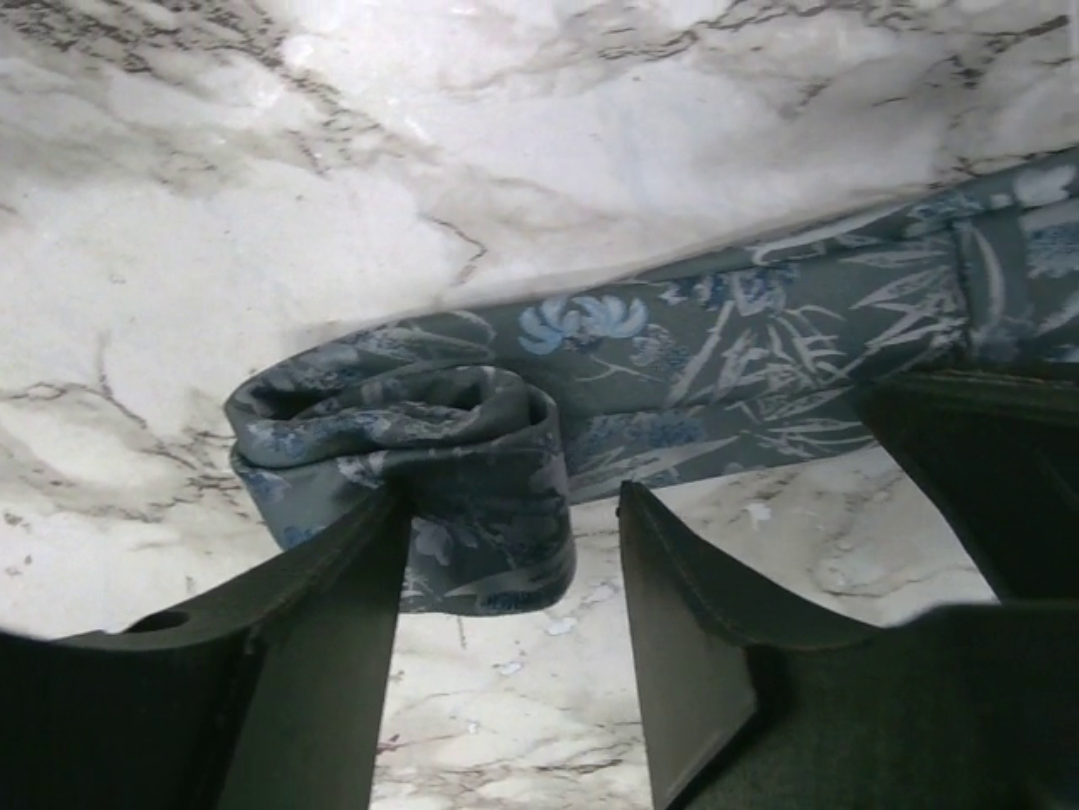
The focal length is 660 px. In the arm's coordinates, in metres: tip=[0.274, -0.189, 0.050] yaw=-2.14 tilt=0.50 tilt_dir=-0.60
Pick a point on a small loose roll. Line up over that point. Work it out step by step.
Small loose roll: pixel (422, 448)
Spot straight below the gripper: (515, 496)
Error right in the picture ≈ -0.019 m
Error up in the picture ≈ 0.014 m
Picture right, in the arm's axes = (cos(yaw), sin(yaw)) = (cos(-2.14), sin(-2.14)) = (-0.539, -0.842)
Picture up, in the arm's axes = (-sin(yaw), cos(yaw)) = (0.842, -0.539)
Move = error right × picture right + error up × picture up = -0.019 × (-0.539, -0.842) + 0.014 × (0.842, -0.539) = (0.022, 0.008) m
New position = tip + move = (0.274, -0.189) + (0.022, 0.008) = (0.296, -0.181) m
Length of the move = √(0.022² + 0.008²) = 0.023 m
Lined up before the move (within 0.02 m)? 0.023 ≥ 0.02, so no
